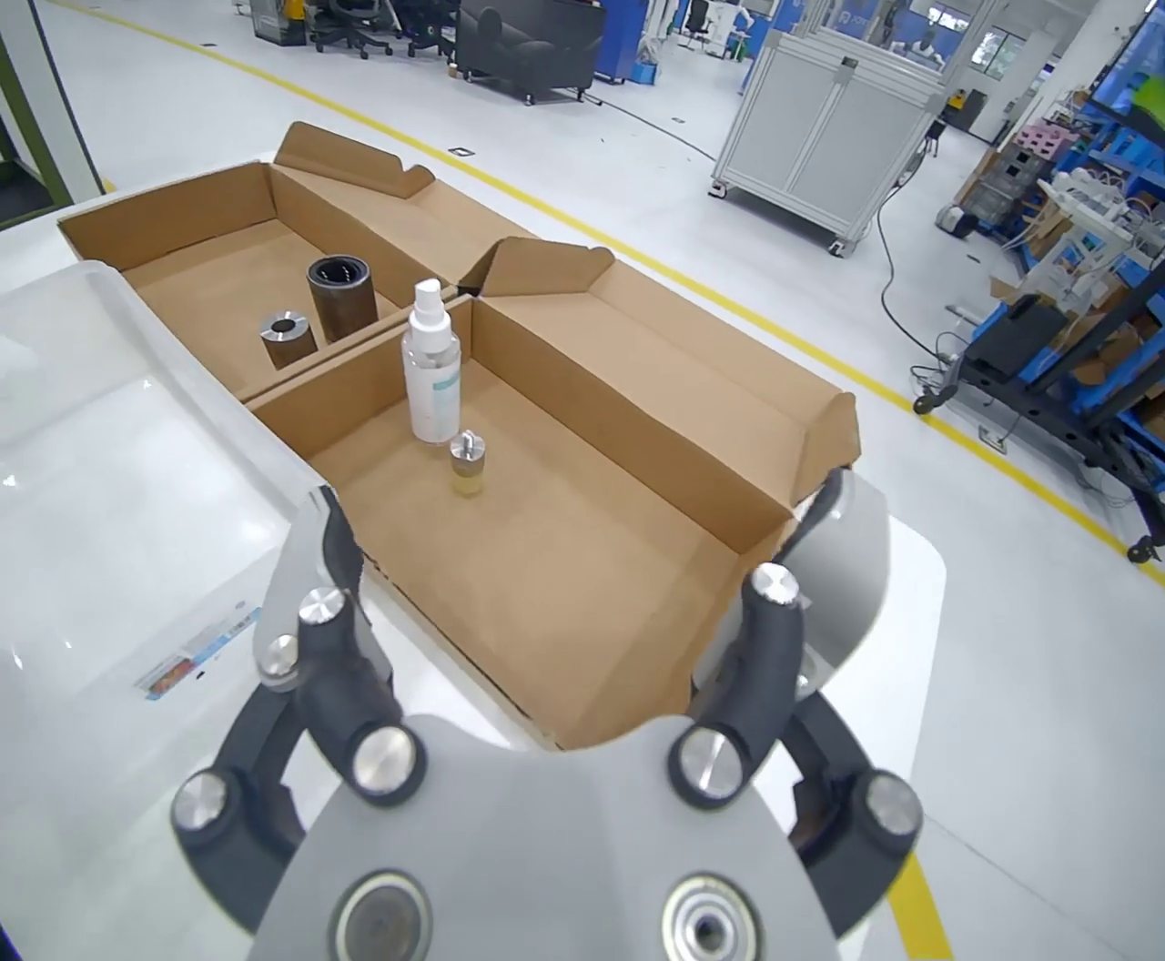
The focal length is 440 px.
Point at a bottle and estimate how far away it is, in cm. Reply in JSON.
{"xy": [432, 374], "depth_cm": 30.6}
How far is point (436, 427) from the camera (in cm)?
35.2
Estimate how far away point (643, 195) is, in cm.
253.0
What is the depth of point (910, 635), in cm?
34.7
